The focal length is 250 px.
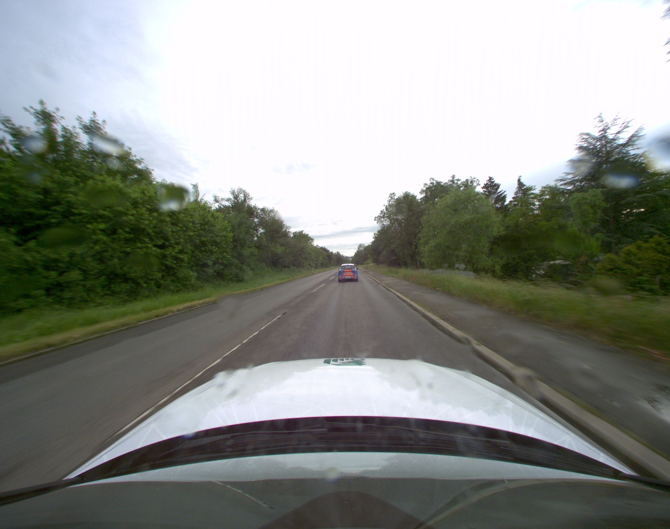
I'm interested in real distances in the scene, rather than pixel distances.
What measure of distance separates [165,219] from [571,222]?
2558cm

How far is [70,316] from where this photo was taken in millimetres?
8454

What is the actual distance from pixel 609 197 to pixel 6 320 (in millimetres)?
31747

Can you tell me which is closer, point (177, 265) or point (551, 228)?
point (177, 265)

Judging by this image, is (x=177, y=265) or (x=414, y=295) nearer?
(x=414, y=295)

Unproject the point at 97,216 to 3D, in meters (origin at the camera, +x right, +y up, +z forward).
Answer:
(-11.42, 2.30, 12.49)

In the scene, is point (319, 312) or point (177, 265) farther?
point (177, 265)

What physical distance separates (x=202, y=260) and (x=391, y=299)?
46.6 feet

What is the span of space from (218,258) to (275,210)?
23448 mm

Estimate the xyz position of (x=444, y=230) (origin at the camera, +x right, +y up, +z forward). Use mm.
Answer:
(6899, 2086, 15837)

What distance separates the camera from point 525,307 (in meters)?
6.31

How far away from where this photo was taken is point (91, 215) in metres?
14.2

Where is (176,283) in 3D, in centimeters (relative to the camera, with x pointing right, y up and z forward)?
(-938, -114, 1533)

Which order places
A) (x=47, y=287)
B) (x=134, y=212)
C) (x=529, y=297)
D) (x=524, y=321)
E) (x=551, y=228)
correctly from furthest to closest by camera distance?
1. (x=551, y=228)
2. (x=134, y=212)
3. (x=47, y=287)
4. (x=529, y=297)
5. (x=524, y=321)

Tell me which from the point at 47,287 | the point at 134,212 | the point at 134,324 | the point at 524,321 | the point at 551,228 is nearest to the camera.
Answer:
the point at 524,321

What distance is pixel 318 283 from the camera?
67.9ft

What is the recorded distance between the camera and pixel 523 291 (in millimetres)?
5996

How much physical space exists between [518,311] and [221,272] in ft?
68.6

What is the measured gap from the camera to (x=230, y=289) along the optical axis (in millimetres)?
18145

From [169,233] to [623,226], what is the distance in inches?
1320

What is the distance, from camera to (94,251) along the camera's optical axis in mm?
10695

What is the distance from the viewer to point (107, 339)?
20.5 feet

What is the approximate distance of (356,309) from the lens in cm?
820
